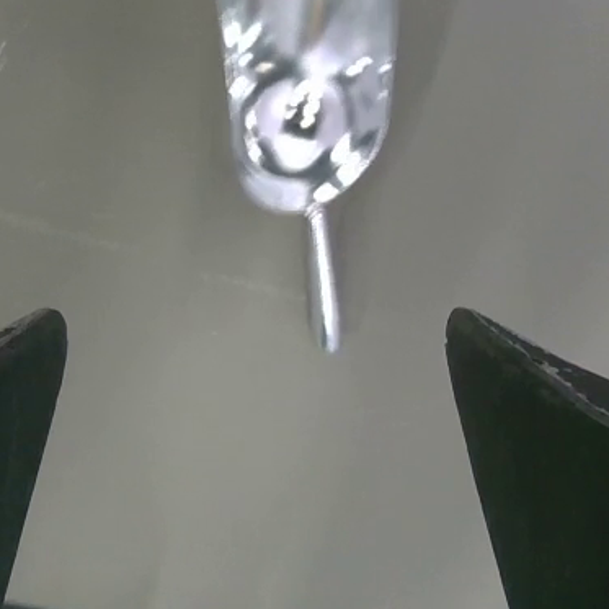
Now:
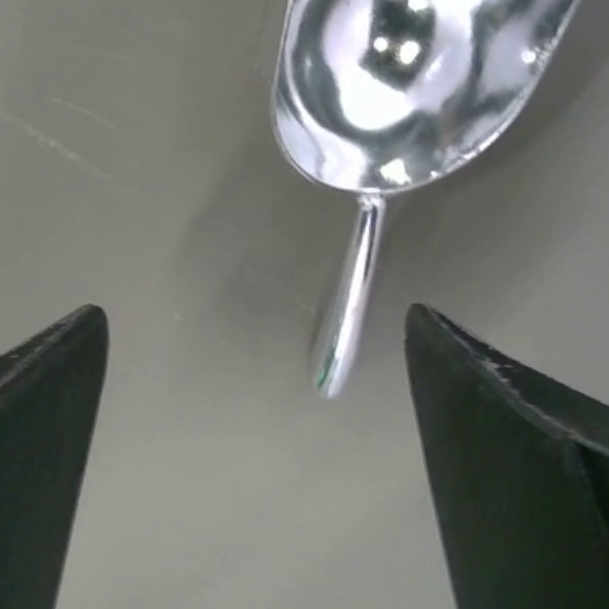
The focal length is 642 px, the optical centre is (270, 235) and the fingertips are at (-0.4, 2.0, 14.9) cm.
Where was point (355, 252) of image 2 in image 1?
[315, 250]
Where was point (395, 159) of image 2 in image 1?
[322, 182]
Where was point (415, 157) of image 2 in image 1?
[333, 177]
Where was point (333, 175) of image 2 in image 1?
[288, 203]
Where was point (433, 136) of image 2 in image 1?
[339, 161]
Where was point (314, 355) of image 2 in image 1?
[312, 328]
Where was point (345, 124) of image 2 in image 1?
[286, 170]
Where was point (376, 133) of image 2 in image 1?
[305, 169]
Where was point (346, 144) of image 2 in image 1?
[290, 182]
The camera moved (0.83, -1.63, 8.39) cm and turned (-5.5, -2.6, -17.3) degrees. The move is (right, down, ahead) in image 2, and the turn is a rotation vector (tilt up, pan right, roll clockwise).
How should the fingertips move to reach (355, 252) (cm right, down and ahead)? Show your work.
Match in image 1: (315, 250)
Lens distortion: small
Without the rotation = (315, 250) rotated by (5.5, 2.6, 17.3) degrees = (347, 206)
Disparity in y = 206 - 252 = -46 px
Pixels from centre = 206 - 235 = -29 px
Depth = (focal length · move down - pixels from centre · move ahead) / disparity = (642 · (-1.63) - (-29) · 8.39) / (-46) = (-1046.46 - (-243.31)) / (-46) = -803.15 / (-46) = 17.5 cm
Right of the camera = (x - centre x) · depth / focal length = (355 - 270) · 17.5 / 642 = 2.3 cm
Down from the camera = (y - centre y) · depth / focal length = (252 - 235) · 17.5 / 642 = 0.5 cm
Offset = (right, down, depth) - fingertips = (2.3, 0.5, 17.5) - (-0.4, 2.0, 14.9) = (2.7, -1.5, 2.6) cm
Would closing now pinch that exact spot? no
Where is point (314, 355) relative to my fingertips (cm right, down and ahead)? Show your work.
Match in image 1: (312, 328)
Lens distortion: small
Without the rotation = (312, 328) rotated by (5.5, 2.6, 17.3) degrees = (320, 279)
Disparity in y = 279 - 355 = -76 px
Pixels from centre = 279 - 235 = 44 px
Depth = (focal length · move down - pixels from centre · move ahead) / disparity = (642 · (-1.63) - 44 · 8.39) / (-76) = (-1046.46 - 369.16) / (-76) = -1415.62 / (-76) = 18.6 cm
Right of the camera = (x - centre x) · depth / focal length = (314 - 270) · 18.6 / 642 = 1.3 cm
Down from the camera = (y - centre y) · depth / focal length = (355 - 235) · 18.6 / 642 = 3.5 cm
Offset = (right, down, depth) - fingertips = (1.3, 3.5, 18.6) - (-0.4, 2.0, 14.9) = (1.7, 1.5, 3.7) cm
Would closing now pinch that exact spot? no
